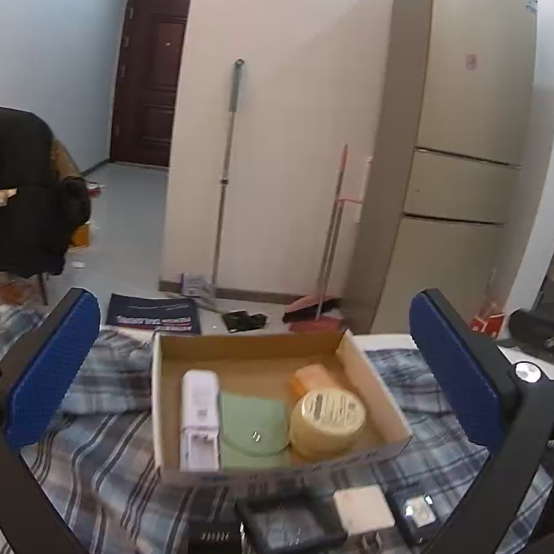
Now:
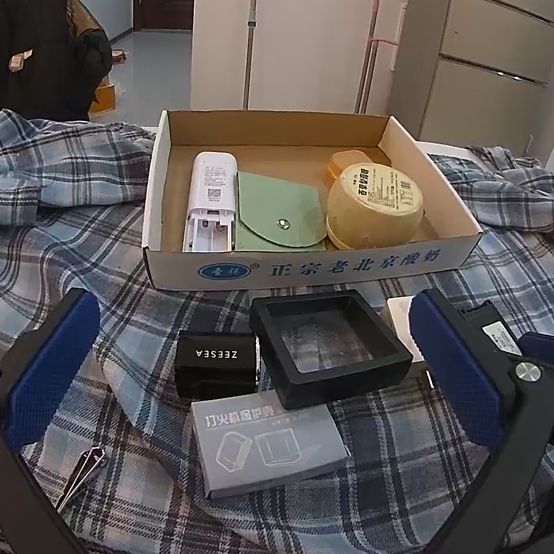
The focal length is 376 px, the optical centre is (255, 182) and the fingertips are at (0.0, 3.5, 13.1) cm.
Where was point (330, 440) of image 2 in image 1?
out of view
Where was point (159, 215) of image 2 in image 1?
[159, 428]
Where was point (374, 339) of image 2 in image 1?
[323, 520]
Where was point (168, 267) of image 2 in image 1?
[173, 474]
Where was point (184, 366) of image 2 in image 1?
[193, 544]
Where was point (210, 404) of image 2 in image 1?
out of view
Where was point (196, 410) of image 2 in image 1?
out of view
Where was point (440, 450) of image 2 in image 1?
out of view
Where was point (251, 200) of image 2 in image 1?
[231, 417]
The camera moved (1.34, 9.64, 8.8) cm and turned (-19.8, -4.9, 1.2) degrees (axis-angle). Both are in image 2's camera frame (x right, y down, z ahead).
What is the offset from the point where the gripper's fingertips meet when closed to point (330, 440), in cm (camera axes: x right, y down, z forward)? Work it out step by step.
Same point in image 1: out of view, so can't triangulate
Estimated depth ~ 13.8 cm
Right of the camera ~ 3.4 cm
Down from the camera ~ 11.7 cm
Offset = (right, down, depth) - fingertips = (3.4, 11.7, 13.8) - (0.0, 3.5, 13.1) = (3.4, 8.2, 0.7) cm
Between the fingers? no
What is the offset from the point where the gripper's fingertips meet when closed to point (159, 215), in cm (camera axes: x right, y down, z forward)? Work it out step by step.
Same point in image 1: (159, 428)
Lens distortion: too large to triangulate
Estimated depth ~ 26.7 cm
Right of the camera ~ -7.0 cm
Down from the camera ~ 2.4 cm
Offset = (right, down, depth) - fingertips = (-7.0, 2.4, 26.7) - (0.0, 3.5, 13.1) = (-7.0, -1.1, 13.6) cm
Between the fingers? no
